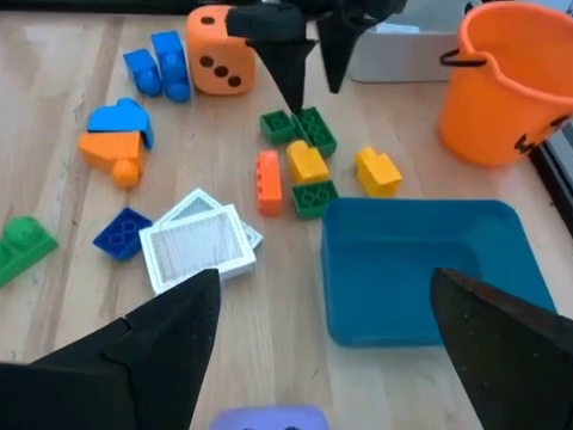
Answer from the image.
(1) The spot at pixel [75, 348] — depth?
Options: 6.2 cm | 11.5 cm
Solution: 6.2 cm
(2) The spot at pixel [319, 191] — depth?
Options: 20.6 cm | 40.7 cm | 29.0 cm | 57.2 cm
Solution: 40.7 cm
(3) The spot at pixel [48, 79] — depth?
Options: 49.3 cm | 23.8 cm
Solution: 49.3 cm
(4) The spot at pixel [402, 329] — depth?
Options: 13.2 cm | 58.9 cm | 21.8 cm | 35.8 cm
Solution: 35.8 cm
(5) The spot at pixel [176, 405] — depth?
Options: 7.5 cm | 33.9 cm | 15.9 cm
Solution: 7.5 cm
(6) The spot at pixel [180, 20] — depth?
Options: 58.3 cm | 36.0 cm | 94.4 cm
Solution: 58.3 cm
